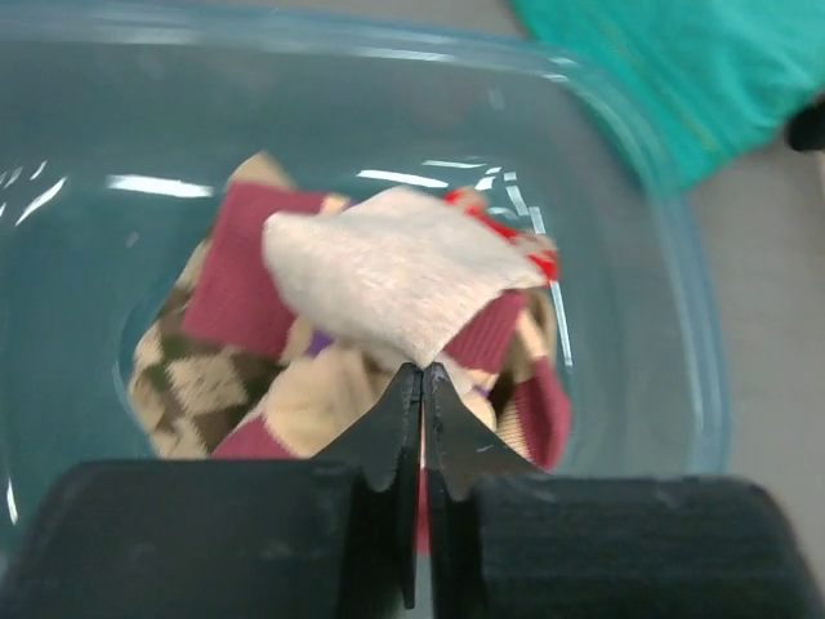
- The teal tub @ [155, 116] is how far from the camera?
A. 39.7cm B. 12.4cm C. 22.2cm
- C.
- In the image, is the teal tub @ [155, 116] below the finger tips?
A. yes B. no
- B.
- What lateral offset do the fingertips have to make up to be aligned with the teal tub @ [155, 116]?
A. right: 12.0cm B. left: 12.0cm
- B.
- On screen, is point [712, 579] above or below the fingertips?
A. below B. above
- A.
